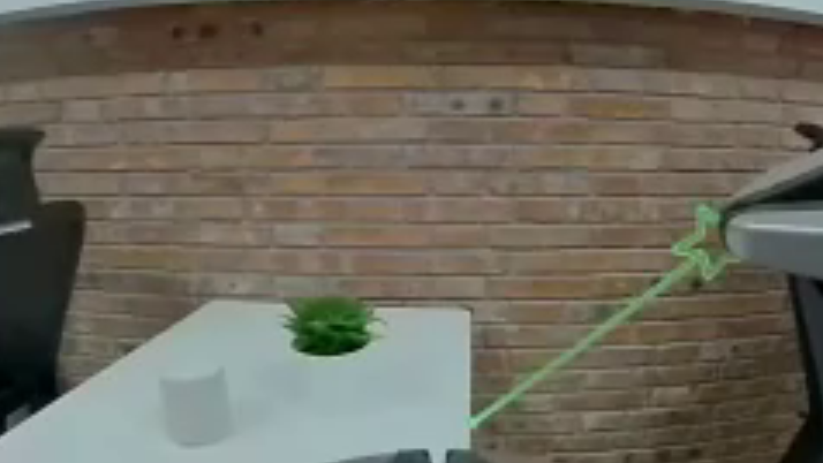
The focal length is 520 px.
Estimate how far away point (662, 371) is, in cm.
119.7
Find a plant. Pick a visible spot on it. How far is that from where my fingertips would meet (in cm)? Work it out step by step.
Where the fingertips would meet: at (464, 431), depth ≈ 11.0 cm
Plant: at (326, 326), depth ≈ 68.1 cm
Forward = object depth - fingertip depth = 68.1 - 11.0 = 57.1 cm
Right of the fingertips ≈ -14.5 cm
Down from the fingertips ≈ 12.8 cm
Distance = √(forward² + right² + down²) = √(57.1² + (-14.5)² + 12.8²) = 60.3 cm
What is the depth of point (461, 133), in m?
1.151
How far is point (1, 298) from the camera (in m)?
0.793
